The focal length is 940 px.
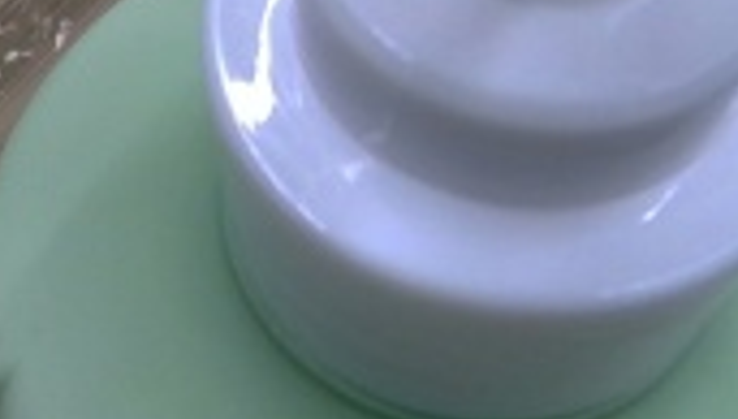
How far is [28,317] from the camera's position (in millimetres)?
71

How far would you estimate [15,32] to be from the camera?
313 mm

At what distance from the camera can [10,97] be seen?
0.981ft

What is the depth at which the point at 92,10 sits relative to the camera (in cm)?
31.7
